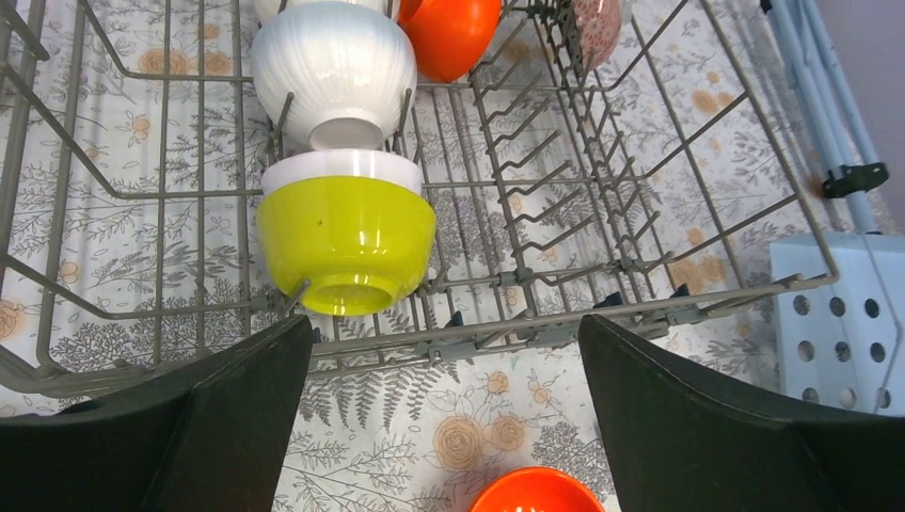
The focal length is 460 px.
Judging by the image, which way, down or up, should the yellow-green bowl seen at column 347, row 226 go to reach the orange bowl seen at column 536, row 490?
Answer:
Down
As seen in the frame, on which horizontal side of the fingertips is the yellow-green bowl seen at column 347, row 226?
Answer:
Left
in the photo, which way should the gripper shift sideways to get out of the way of the white bowl seen at column 331, row 50?
Answer:
Right
Along the image's horizontal axis, which side of the orange bowl seen at column 536, row 490 do the jaws fall on?
Answer:
Left
Toward the yellow-green bowl seen at column 347, row 226, does the white bowl seen at column 331, row 50 need to move up or down in the image?
Answer:
Down
